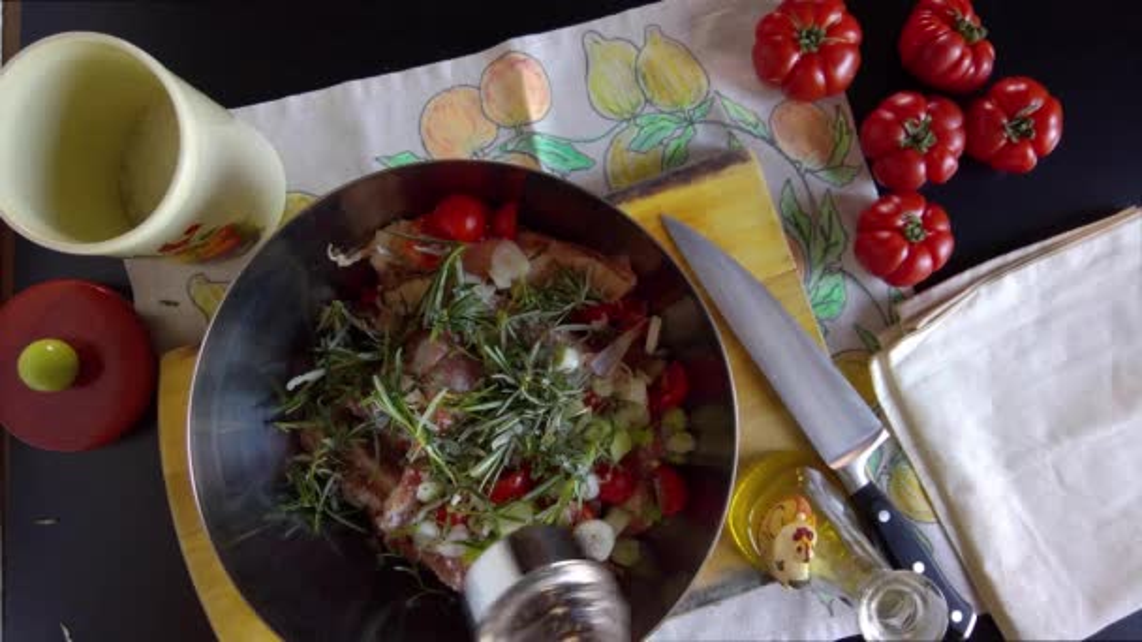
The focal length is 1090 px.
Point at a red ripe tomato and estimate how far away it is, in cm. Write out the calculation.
Pixel: (913, 139)
Opposite edges: (864, 154), (962, 124)
Size in pixels = √((962 - 864)² + (154 - 124)²) = 102 px
Physical size ≈ 6.4 cm
Depth = focal length · physical size / size in pixels = 1090 · 6.4 / 102 = 68.4 cm
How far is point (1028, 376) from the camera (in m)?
0.683
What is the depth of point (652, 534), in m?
0.624
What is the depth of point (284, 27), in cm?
71.5
